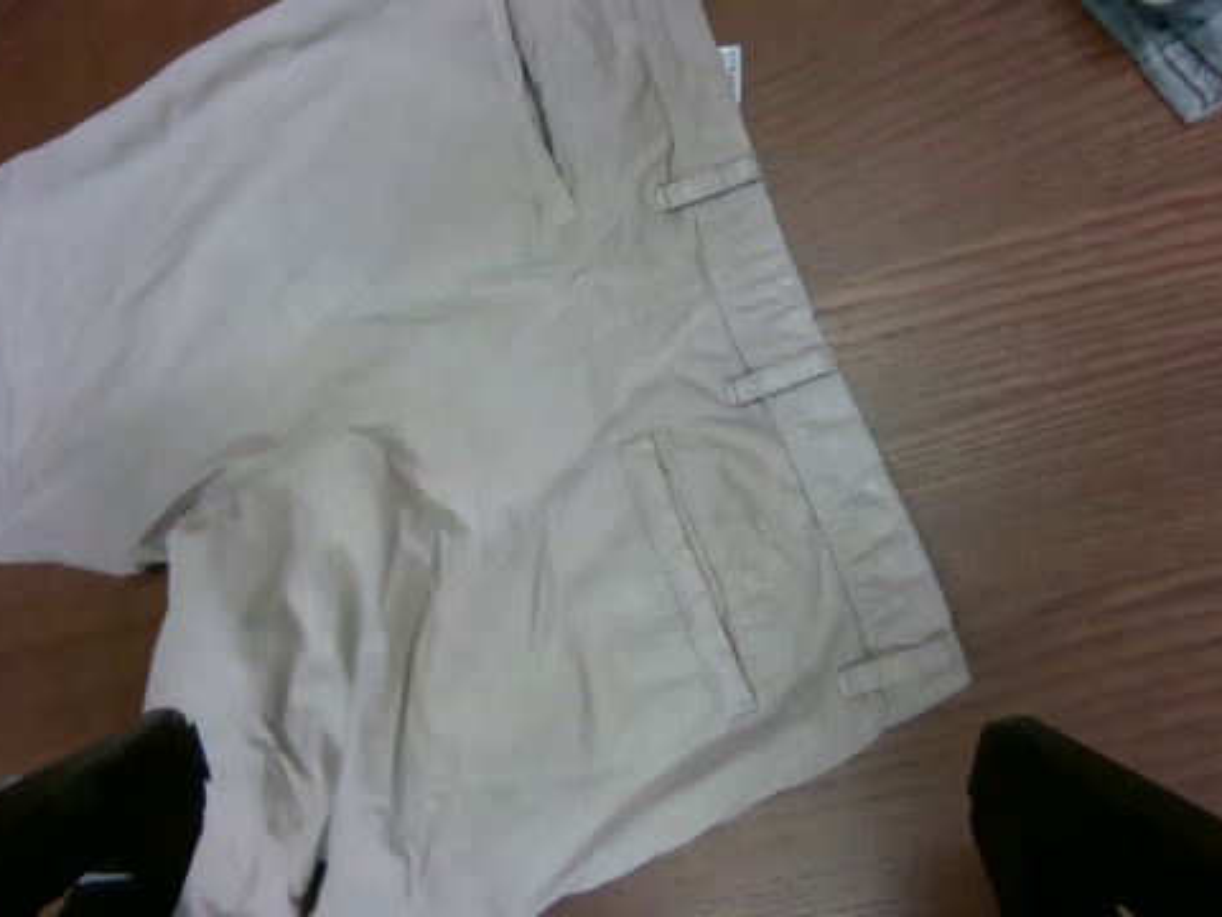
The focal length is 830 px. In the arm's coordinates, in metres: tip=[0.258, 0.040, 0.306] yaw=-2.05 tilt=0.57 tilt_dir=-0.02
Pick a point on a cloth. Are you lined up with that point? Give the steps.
Cloth: pixel (403, 368)
Going straight down, the gripper lands at: (766, 576)
Gap right in the picture ≈ -0.199 m
Gap up in the picture ≈ 0.111 m
Picture right, in the arm's axes = (cos(yaw), sin(yaw)) = (cos(-2.05), sin(-2.05)) = (-0.461, -0.887)
Picture up, in the arm's axes = (-sin(yaw), cos(yaw)) = (0.887, -0.461)
Move = gap right × picture right + gap up × picture up = -0.199 × (-0.461, -0.887) + 0.111 × (0.887, -0.461) = (0.190, 0.125) m
New position = tip + move = (0.258, 0.040) + (0.190, 0.125) = (0.448, 0.165) m
Distance to move = √(0.190² + 0.125²) = 0.227 m
Lined up (within 0.02 m)? 0.227 ≥ 0.02, so no
